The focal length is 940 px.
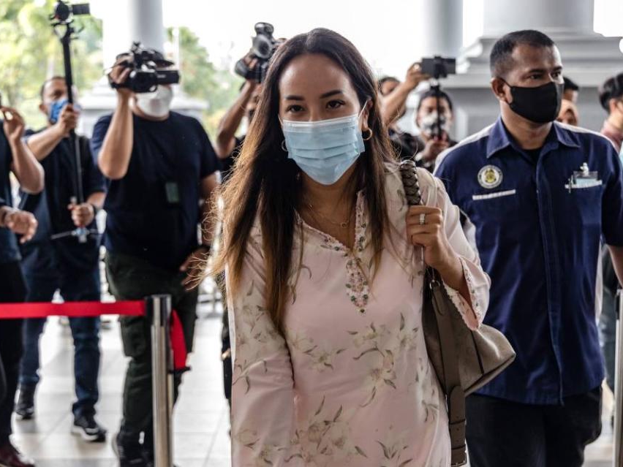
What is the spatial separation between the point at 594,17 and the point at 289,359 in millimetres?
5657

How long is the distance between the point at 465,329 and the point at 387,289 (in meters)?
0.28

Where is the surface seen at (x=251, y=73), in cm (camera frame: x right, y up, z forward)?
(-31, 82, 477)

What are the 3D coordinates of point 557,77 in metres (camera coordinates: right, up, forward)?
(0.82, 0.52, 3.11)

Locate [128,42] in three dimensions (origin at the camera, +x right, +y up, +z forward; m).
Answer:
(-1.74, 1.81, 8.91)

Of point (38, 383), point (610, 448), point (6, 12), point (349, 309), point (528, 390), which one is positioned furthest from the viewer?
point (6, 12)

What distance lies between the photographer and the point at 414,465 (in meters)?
2.05

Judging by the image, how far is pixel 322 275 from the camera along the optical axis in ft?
6.80

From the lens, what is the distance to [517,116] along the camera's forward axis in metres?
3.08

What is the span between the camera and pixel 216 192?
244 cm

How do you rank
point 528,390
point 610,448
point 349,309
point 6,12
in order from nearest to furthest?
1. point 349,309
2. point 528,390
3. point 610,448
4. point 6,12

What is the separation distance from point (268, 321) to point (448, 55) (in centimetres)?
757

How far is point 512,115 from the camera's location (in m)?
3.09

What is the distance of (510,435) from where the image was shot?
2882mm

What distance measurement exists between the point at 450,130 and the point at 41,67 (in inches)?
598

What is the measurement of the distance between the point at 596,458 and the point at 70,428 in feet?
9.80

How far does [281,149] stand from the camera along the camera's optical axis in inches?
87.9

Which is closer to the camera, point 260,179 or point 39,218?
point 260,179

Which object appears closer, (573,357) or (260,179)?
(260,179)

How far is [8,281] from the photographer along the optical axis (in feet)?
15.2

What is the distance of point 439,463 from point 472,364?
27 cm

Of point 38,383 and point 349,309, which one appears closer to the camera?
point 349,309

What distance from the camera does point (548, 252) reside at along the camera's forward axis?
9.42ft
